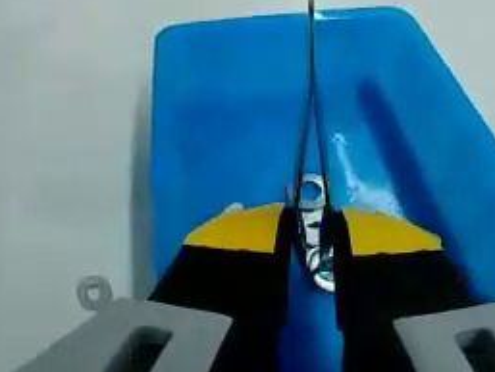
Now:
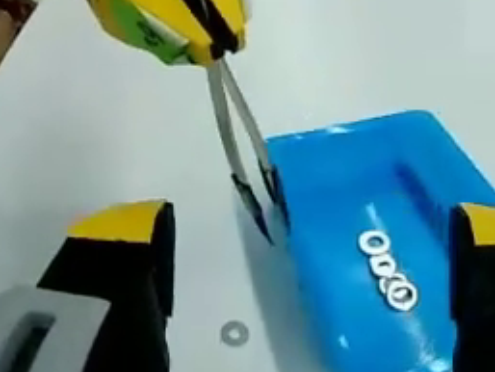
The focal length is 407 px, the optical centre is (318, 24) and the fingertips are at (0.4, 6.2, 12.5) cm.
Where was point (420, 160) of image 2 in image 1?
[389, 70]
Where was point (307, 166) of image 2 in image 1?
[248, 57]
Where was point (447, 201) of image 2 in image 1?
[417, 131]
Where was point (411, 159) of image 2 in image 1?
[377, 67]
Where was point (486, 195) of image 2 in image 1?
[468, 121]
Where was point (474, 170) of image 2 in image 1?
[458, 88]
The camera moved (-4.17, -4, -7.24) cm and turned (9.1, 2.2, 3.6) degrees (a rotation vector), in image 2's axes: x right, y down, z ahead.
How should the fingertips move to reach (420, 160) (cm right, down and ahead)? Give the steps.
Same point in image 1: (389, 70)
Lens distortion: too large to triangulate
Estimated depth ~ 27.2 cm
Right of the camera ~ 7.3 cm
Down from the camera ~ 9.8 cm
From the fingertips = (right, down, depth) - fingertips = (7.3, 9.8, 27.2) - (0.4, 6.2, 12.5) = (6.9, 3.6, 14.7) cm
Would closing now pinch that exact spot? no
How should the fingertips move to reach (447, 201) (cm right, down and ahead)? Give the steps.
Same point in image 1: (417, 131)
Lens distortion: too large to triangulate
Estimated depth ~ 24.2 cm
Right of the camera ~ 8.6 cm
Down from the camera ~ 11.8 cm
From the fingertips = (right, down, depth) - fingertips = (8.6, 11.8, 24.2) - (0.4, 6.2, 12.5) = (8.2, 5.6, 11.7) cm
Would closing now pinch that exact spot? no
